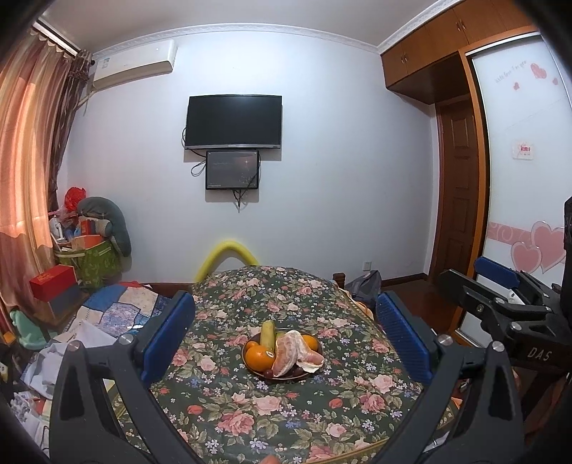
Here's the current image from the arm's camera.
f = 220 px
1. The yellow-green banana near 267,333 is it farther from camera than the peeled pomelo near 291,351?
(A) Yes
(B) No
A
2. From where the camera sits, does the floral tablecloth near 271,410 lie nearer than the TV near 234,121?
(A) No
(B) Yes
B
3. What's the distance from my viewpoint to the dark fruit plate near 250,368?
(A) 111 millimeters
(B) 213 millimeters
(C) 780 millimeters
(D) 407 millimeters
D
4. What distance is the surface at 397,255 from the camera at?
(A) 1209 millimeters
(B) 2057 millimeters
B
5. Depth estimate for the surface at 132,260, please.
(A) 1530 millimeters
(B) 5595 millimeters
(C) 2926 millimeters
A
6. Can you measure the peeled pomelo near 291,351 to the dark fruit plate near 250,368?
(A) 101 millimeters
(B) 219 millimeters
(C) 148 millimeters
A
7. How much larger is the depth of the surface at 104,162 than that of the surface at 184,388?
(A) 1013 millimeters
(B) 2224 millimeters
A
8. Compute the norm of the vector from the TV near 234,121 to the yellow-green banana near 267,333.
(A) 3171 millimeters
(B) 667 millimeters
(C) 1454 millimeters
C
